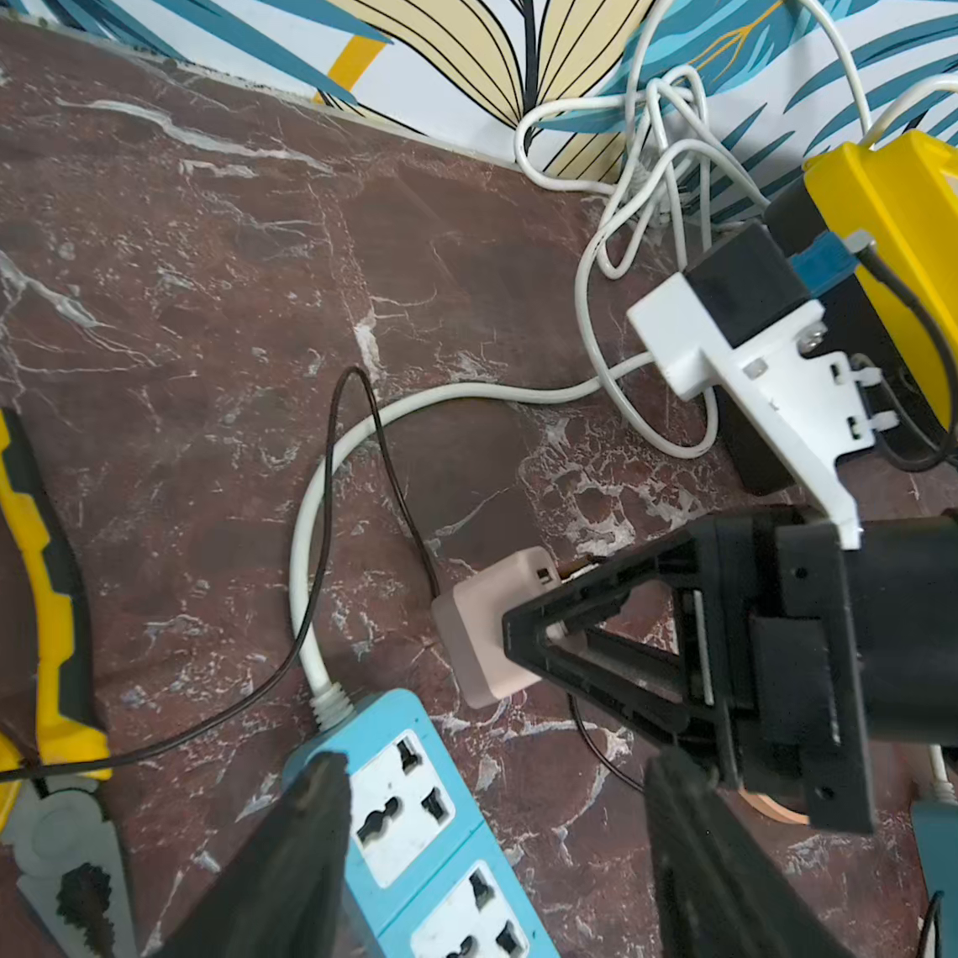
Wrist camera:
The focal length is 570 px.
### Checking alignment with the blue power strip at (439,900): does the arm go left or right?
left

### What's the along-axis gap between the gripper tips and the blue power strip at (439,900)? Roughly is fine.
0.05 metres

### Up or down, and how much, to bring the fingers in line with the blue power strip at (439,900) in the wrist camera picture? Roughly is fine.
0.13 metres down

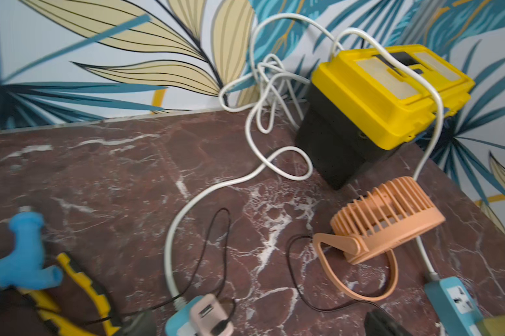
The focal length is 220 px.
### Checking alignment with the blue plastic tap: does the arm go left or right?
left

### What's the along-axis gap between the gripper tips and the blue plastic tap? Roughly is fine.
0.10 metres

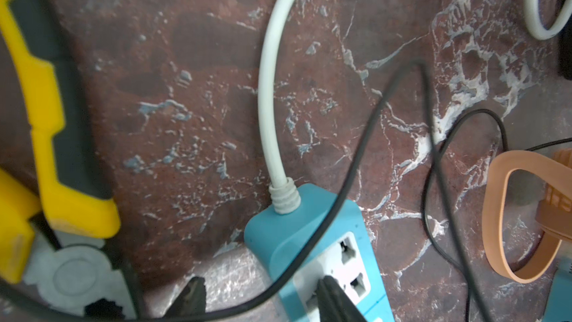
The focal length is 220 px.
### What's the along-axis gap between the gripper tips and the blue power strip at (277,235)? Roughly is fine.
0.01 metres

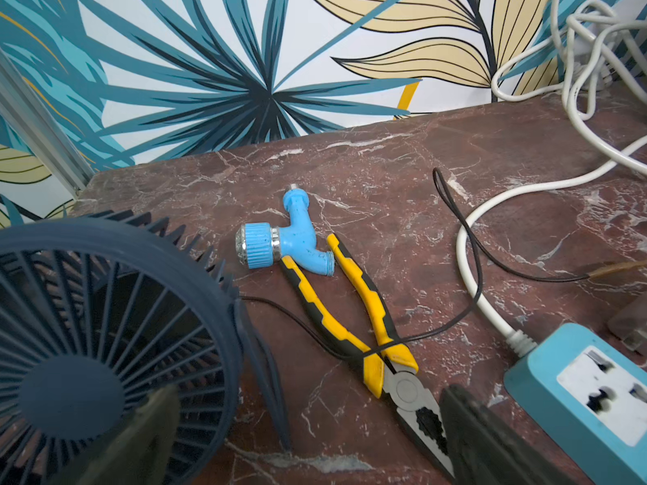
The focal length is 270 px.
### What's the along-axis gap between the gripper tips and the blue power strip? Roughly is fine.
0.02 metres

